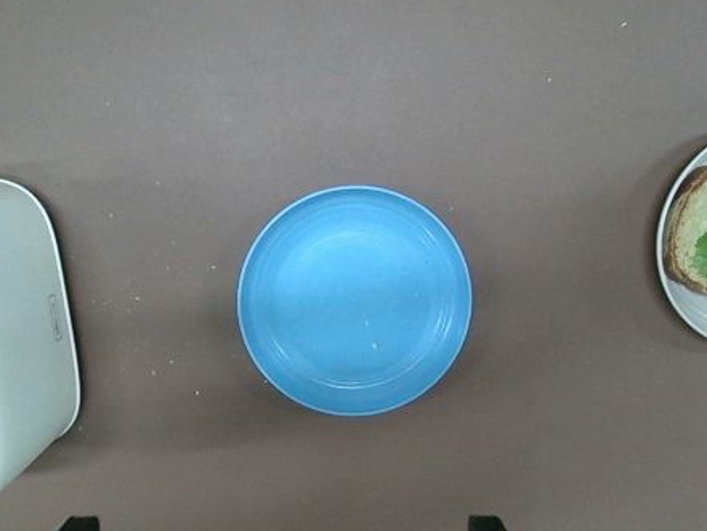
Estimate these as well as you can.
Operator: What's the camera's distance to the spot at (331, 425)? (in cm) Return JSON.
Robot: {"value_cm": 56.2}
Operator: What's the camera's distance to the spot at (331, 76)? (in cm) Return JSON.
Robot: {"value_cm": 52.1}
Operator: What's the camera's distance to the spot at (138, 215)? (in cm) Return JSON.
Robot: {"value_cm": 52.4}
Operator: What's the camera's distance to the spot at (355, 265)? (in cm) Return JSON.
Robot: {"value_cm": 53.6}
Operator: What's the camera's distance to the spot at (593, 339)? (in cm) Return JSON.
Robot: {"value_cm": 57.1}
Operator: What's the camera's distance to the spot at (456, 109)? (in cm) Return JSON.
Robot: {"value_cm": 53.4}
